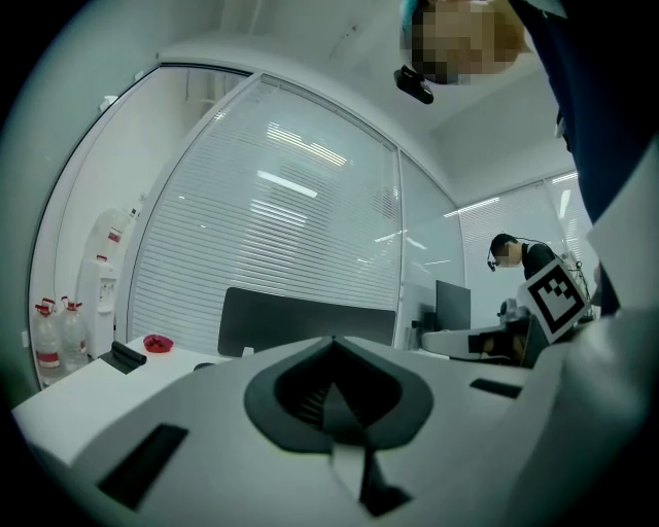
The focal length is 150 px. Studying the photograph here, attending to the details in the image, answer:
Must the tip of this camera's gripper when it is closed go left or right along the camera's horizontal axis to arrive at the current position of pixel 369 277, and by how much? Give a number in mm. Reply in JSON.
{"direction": "right", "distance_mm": 187}

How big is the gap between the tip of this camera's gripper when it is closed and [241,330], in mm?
489

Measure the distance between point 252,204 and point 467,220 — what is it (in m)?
2.403

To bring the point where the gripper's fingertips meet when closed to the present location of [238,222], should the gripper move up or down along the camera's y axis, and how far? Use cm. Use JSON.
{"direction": "up", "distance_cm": 20.1}

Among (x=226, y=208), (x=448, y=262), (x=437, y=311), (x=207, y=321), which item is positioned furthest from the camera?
(x=448, y=262)

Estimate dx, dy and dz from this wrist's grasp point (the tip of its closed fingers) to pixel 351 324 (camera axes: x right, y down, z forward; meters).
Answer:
(0.083, 0.221, 0.540)

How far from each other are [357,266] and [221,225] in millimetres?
606

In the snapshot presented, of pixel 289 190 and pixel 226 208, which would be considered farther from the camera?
pixel 289 190

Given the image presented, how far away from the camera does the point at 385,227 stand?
0.890 meters

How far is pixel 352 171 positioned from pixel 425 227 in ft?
2.478

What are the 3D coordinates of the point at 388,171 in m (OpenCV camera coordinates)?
(0.435, -0.685, 1.030)

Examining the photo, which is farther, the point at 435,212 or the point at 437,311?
the point at 435,212

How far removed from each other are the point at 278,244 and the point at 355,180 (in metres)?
0.594

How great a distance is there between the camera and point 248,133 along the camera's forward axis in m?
0.568

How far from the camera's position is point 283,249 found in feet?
1.928

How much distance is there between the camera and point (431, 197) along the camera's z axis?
4.342 feet

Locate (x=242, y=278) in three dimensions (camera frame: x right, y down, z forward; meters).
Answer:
(-0.310, 0.057, 0.503)

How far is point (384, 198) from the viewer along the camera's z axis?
936 millimetres

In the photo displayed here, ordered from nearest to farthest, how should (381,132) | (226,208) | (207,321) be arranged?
(207,321) → (226,208) → (381,132)

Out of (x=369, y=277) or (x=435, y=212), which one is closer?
(x=369, y=277)

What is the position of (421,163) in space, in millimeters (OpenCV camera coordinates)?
(960, -1051, 1340)

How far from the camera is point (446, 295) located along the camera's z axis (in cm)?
88.8

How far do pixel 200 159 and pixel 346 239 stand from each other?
0.748 meters

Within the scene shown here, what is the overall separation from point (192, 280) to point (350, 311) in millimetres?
621

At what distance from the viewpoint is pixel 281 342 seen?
0.506m

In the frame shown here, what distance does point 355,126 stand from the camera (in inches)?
37.55

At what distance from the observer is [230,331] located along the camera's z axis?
0.432 metres
